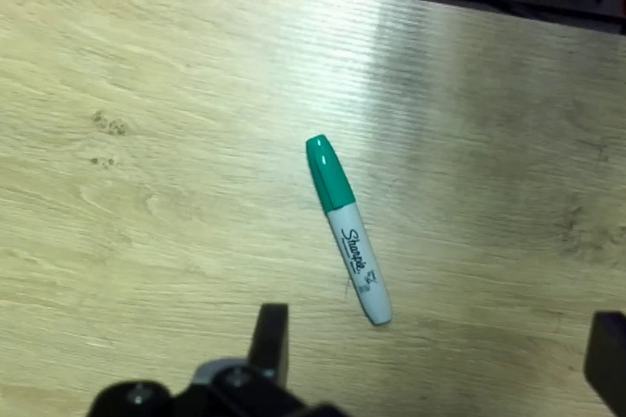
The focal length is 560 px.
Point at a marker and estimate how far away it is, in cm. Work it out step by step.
Position in the image: (336, 196)
Edges: (313, 138), (386, 323)
Size in the image = sqrt((386 - 313)^2 + (323 - 138)^2) = 199 px
True size: about 14.0 cm
Depth = focal length * true size / size in the image = 560 * 14.0 / 199 = 39.4 cm
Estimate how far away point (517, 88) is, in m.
0.38
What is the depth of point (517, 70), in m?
0.38
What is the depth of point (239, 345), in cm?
42.5
